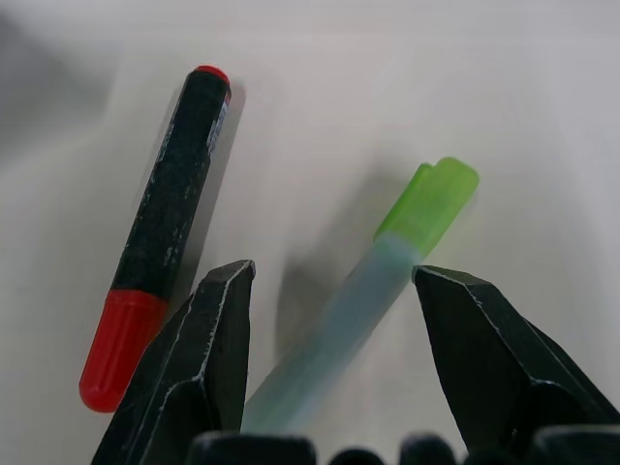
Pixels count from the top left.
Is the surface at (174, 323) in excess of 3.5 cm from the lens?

Yes.

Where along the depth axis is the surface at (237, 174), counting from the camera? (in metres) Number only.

0.155

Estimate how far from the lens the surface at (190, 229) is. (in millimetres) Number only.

147

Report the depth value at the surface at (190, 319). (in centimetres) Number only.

6.9

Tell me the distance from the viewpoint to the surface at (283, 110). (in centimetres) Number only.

16.7

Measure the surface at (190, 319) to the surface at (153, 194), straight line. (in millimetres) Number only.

80

